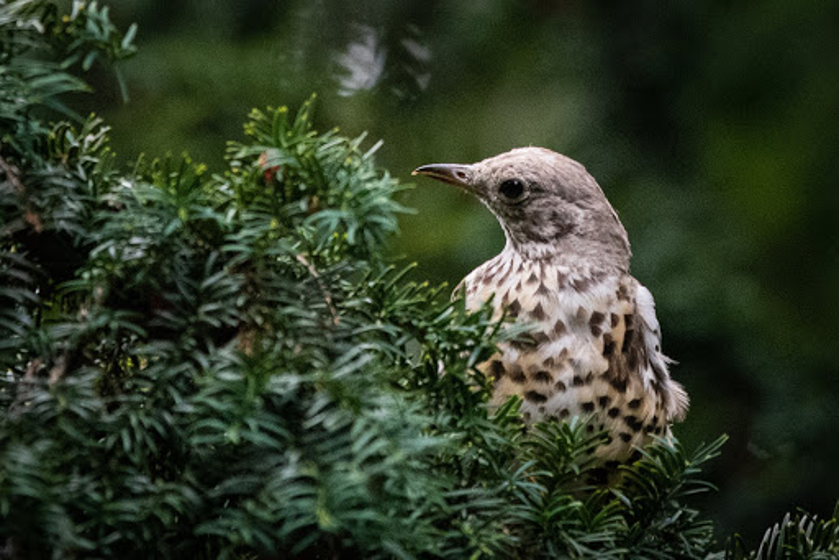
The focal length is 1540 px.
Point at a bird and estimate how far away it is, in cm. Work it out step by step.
Position in the image: (567, 302)
Opposite edges: (502, 154), (636, 456)
Apparent span = sqrt((636 - 502)^2 + (456 - 154)^2) = 330 px
Actual span: about 12.5 cm
Distance = focal length * actual span / apparent span = 1540 * 12.5 / 330 = 58.3 cm
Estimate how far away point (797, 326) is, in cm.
70.3
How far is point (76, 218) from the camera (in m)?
0.390
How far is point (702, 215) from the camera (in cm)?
71.8
